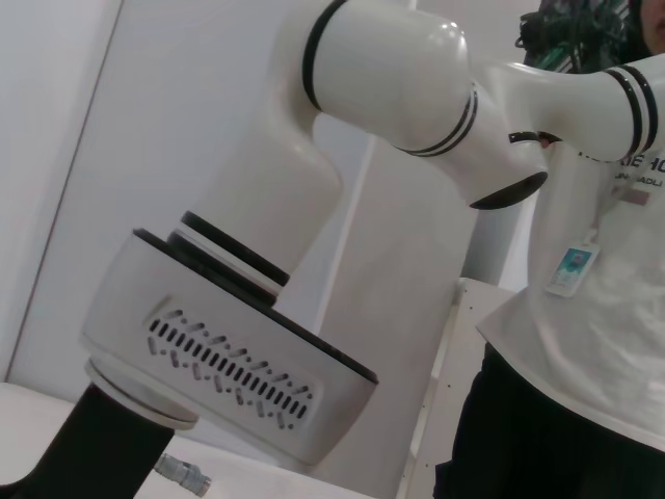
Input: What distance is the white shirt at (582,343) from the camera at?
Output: around 102.1cm
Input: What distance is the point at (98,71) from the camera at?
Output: around 87.9cm
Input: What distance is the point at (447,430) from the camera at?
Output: around 188.9cm
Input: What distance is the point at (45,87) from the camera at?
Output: around 77.5cm
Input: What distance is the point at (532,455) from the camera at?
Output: around 115.4cm
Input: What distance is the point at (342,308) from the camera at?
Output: around 184.0cm
